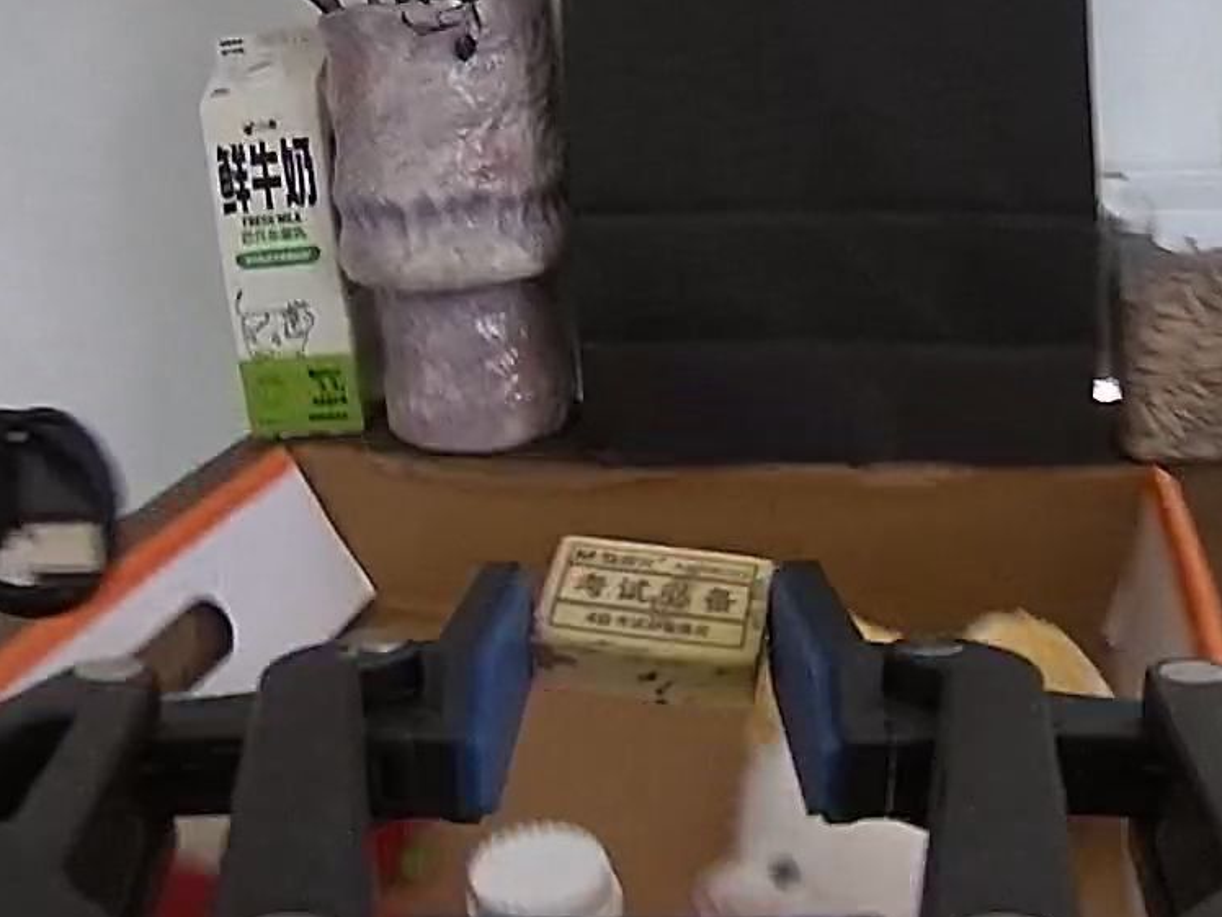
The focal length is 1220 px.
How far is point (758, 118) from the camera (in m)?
0.564
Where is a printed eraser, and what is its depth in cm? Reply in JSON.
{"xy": [654, 599], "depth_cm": 14.3}
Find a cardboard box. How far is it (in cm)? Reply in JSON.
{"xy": [1173, 563], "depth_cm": 32.7}
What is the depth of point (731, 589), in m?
0.144
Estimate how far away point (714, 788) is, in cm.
35.5
